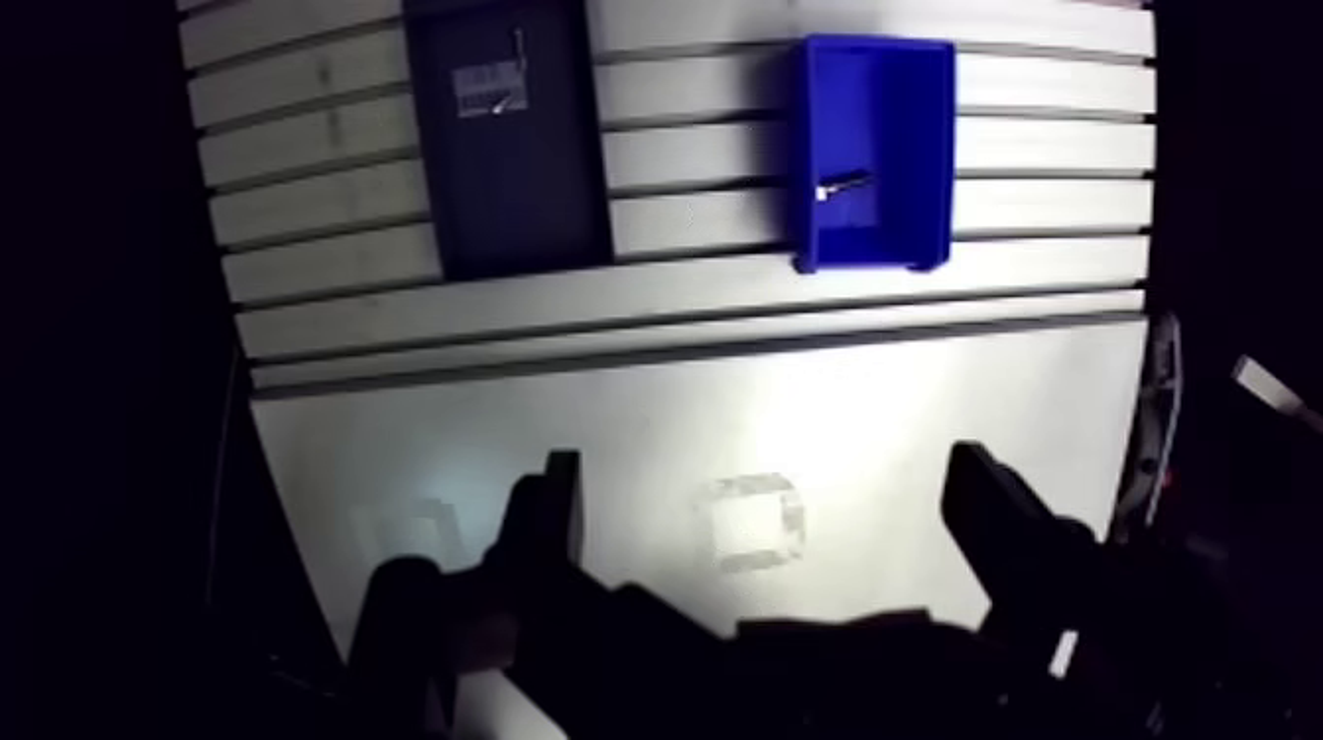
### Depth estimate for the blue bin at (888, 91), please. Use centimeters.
50.6

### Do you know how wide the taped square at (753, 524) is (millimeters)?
85

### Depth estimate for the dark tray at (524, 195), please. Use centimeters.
53.3

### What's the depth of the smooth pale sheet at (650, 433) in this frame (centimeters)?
60.0

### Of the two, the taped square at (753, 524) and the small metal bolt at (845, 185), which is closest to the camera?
small metal bolt

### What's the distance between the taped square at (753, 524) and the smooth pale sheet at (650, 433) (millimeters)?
124

